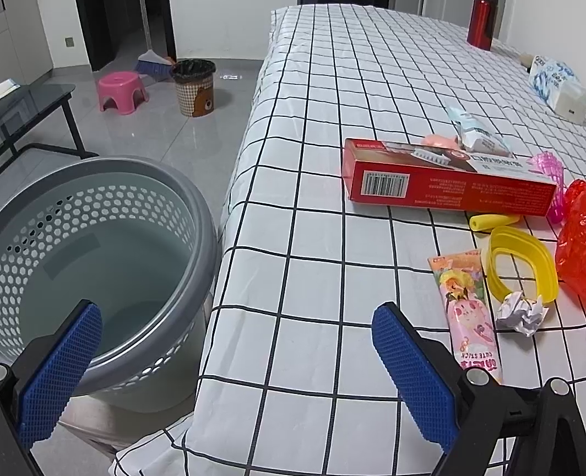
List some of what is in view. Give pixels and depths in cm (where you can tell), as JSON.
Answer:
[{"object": "pink stool", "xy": [121, 91], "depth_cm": 165.1}, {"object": "glass side table", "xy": [0, 126]}, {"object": "broom", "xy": [149, 54], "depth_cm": 186.6}, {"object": "small bin", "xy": [193, 85], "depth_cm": 159.2}, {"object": "grey perforated basket", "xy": [94, 259], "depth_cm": 40.3}]

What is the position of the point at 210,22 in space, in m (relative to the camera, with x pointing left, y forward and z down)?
(0.534, 1.978, -1.520)

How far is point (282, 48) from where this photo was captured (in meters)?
0.522

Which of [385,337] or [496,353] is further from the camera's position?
[496,353]

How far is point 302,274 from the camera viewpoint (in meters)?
0.227

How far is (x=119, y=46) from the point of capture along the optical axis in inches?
98.62

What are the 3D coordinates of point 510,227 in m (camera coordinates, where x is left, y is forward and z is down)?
(-0.189, 0.247, -0.004)

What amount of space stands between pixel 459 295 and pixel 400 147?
133mm

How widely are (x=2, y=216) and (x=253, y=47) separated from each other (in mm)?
2314

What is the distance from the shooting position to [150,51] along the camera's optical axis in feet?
6.102

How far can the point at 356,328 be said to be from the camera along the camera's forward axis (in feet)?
0.667

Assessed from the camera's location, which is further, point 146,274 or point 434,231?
point 146,274

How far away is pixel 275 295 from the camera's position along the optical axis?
21.4cm

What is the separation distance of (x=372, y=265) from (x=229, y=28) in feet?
7.797

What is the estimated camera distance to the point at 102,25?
2120mm

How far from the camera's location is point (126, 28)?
8.122ft

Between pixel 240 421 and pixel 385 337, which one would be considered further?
pixel 240 421

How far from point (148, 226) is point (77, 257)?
0.115 meters
